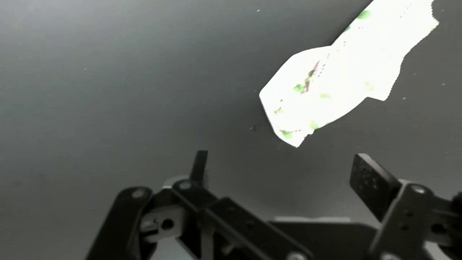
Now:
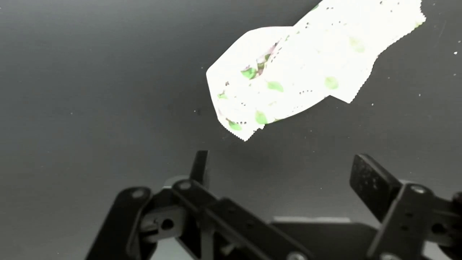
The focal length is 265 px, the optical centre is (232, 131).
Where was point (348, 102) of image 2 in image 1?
[383, 100]
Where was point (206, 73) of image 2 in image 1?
[259, 94]
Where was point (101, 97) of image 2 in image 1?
[171, 128]
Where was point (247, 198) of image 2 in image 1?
[304, 199]
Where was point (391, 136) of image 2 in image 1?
[426, 124]
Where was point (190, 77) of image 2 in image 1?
[245, 100]
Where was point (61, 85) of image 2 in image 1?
[137, 123]
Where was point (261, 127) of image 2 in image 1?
[311, 132]
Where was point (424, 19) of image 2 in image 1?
[437, 23]
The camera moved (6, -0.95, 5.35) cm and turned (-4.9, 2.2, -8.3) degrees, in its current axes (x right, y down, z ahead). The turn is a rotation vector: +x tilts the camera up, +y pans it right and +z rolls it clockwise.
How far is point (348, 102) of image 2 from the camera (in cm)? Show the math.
Same point in image 1: (383, 100)
Lens distortion: small
With the camera's turn undone = (383, 100) rotated by (4.9, -2.2, 8.3) degrees = (376, 99)
Parallax in x = 376 − 348 = 28 px
Pixels from centre = 376 − 232 = 144 px
Depth = (focal length × move right − pixels from centre × move ahead) / parallax = (265 × 6 − 144 × 5.35) / 28 = (1590 − 770.4) / 28 = 819.6 / 28 = 29.3 cm
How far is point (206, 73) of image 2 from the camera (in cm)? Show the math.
Same point in image 1: (259, 94)
Lens distortion: small
With the camera's turn undone = (259, 94) rotated by (4.9, -2.2, 8.3) degrees = (256, 74)
Parallax in x = 256 − 206 = 50 px
Pixels from centre = 256 − 232 = 24 px
Depth = (focal length × move right − pixels from centre × move ahead) / parallax = (265 × 6 − 24 × 5.35) / 50 = (1590 − 128.4) / 50 = 1461.6 / 50 = 29.2 cm
